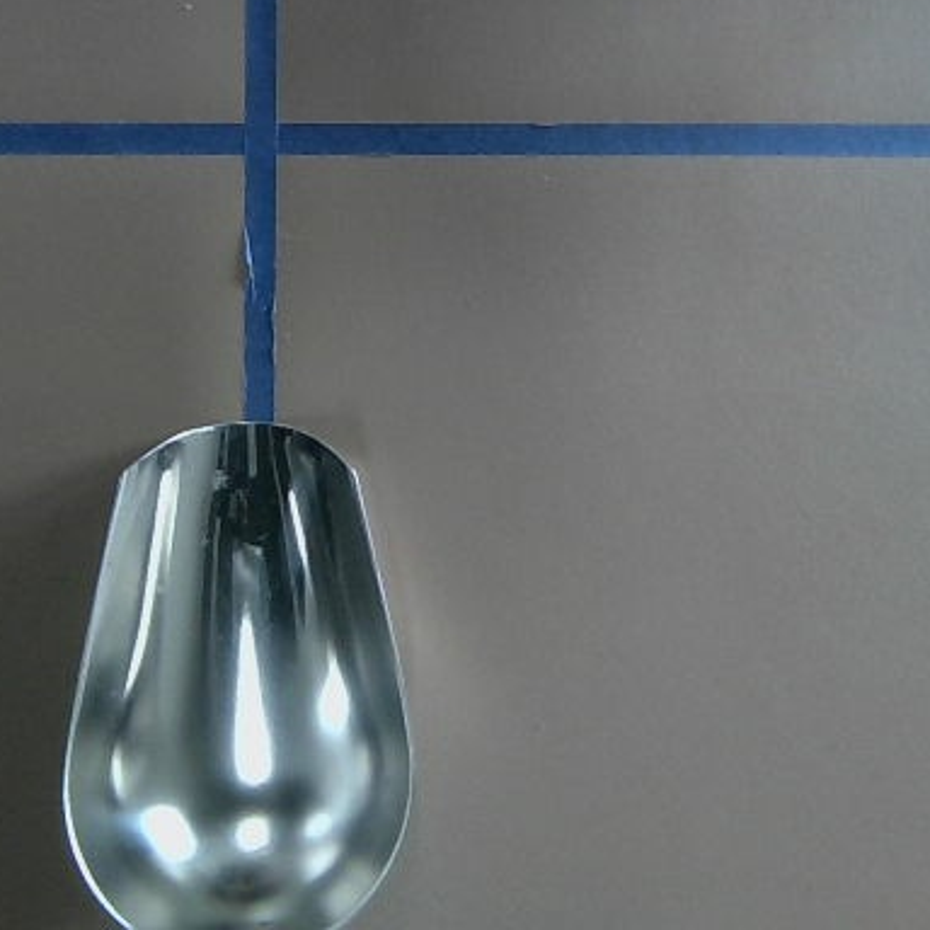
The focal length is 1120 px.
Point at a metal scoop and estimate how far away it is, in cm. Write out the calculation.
Pixel: (240, 735)
Opposite edges: (81, 675), (398, 675)
Apparent size = 398 - 81 = 317 px
Physical size ≈ 9.2 cm
Depth = focal length × physical size / apparent size = 1120 × 9.2 / 317 = 32.5 cm
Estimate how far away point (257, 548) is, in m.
0.34
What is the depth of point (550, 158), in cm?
35.5
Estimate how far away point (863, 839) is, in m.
0.36
